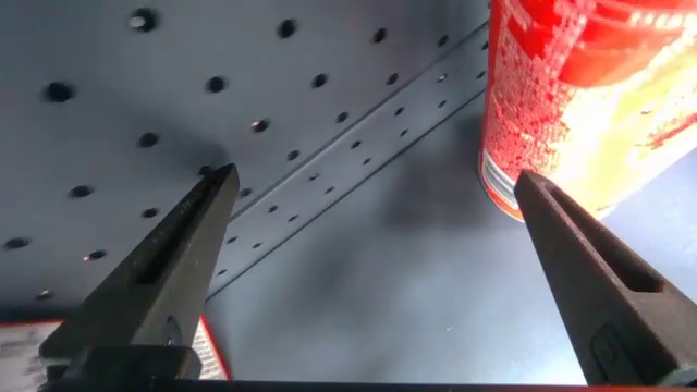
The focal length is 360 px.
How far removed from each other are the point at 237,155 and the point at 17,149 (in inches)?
2.24

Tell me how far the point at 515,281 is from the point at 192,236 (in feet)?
0.482

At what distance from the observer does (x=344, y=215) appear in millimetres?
196

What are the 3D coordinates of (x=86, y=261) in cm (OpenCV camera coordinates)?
(-9.1, 2.2, 12.2)

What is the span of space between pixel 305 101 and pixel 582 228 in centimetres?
9.0

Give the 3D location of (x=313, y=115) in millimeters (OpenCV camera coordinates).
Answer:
(-13, -30, 129)

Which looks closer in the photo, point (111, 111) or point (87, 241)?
point (111, 111)

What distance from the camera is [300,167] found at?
15.0cm

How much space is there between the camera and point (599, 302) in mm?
81

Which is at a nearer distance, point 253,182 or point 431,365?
point 253,182

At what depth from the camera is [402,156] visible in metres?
0.196

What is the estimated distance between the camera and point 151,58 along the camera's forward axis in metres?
0.081

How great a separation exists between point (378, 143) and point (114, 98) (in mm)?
113

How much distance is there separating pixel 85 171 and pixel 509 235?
6.77 inches

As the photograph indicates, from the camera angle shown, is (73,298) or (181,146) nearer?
(181,146)

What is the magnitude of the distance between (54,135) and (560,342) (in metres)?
0.199

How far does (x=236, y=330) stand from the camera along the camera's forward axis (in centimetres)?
19.5

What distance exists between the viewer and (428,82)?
0.505 feet

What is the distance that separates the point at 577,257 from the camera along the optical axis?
0.089 metres

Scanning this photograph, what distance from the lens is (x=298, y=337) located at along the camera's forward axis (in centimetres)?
18.6

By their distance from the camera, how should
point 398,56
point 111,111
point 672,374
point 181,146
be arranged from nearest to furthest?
point 672,374
point 111,111
point 181,146
point 398,56

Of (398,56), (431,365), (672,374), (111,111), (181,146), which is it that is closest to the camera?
(672,374)

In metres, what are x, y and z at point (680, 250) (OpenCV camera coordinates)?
(0.147, 0.023, 0.157)
